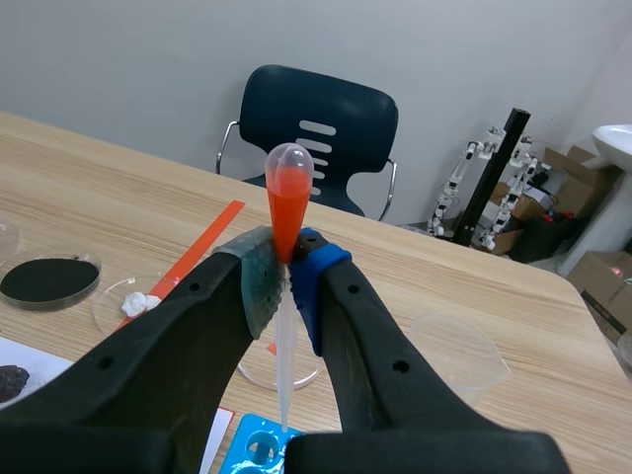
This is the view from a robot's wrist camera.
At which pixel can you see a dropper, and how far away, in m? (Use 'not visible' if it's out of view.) (285, 257), 0.12 m
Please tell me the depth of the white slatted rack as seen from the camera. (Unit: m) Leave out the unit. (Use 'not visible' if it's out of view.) not visible
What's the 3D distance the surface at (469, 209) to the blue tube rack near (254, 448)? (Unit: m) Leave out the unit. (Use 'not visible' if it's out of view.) 1.74
